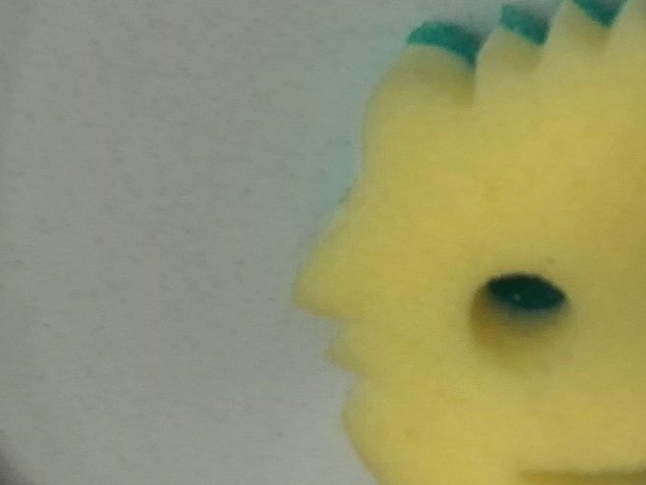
Pick the nearer of the point at (300, 418) and the point at (588, 11). the point at (588, 11)
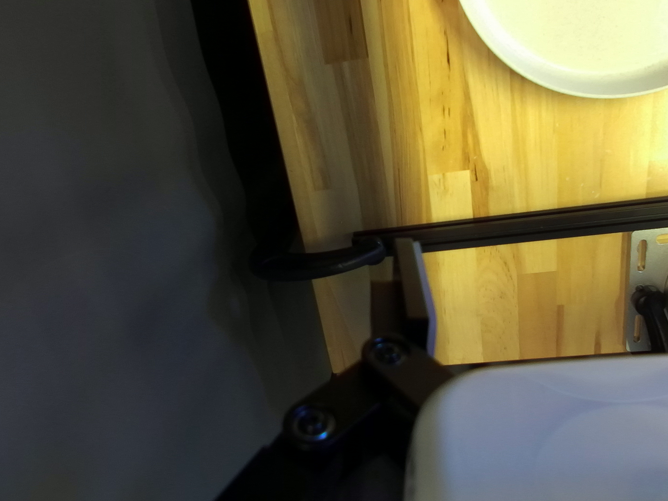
Pick the nearer of the point at (160, 22) and the point at (112, 441). the point at (112, 441)
